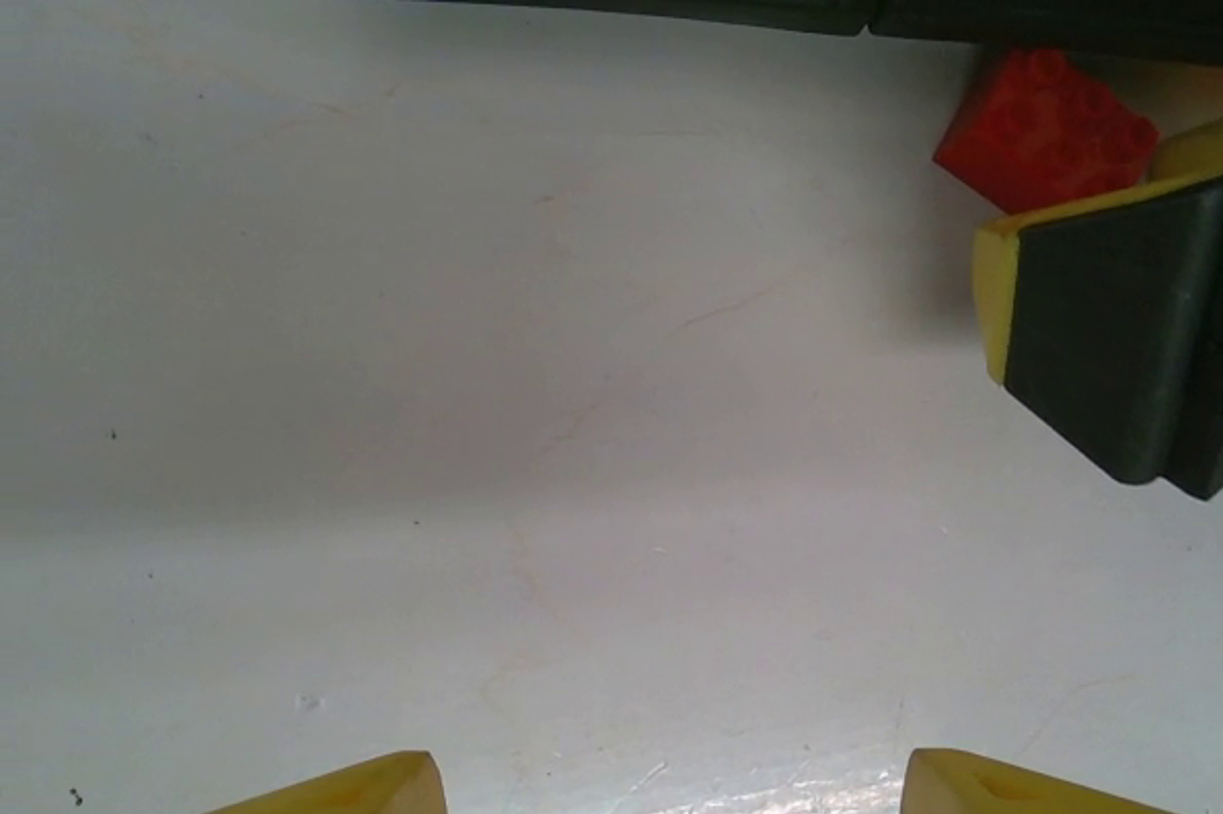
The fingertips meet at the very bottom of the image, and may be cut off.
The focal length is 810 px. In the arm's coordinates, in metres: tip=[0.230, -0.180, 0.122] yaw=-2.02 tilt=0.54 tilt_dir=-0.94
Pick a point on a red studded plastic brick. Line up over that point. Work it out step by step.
Red studded plastic brick: pixel (1039, 138)
Spot straight below the gripper: (553, 645)
Error right in the picture ~ 0.122 m
Error up in the picture ~ 0.127 m
Picture right, in the arm's axes = (cos(yaw), sin(yaw)) = (cos(-2.02), sin(-2.02)) = (-0.434, -0.901)
Picture up, in the arm's axes = (-sin(yaw), cos(yaw)) = (0.901, -0.434)
Move = error right * picture right + error up * picture up = 0.122 * (-0.434, -0.901) + 0.127 * (0.901, -0.434) = (0.061, -0.165) m
Goal = tip + move = (0.230, -0.180) + (0.061, -0.165) = (0.291, -0.345) m
Length of the move = sqrt(0.061**2 + (-0.165)**2) = 0.176 m
Lined up before the move (within 0.02 m)? 0.176 >= 0.02, so no
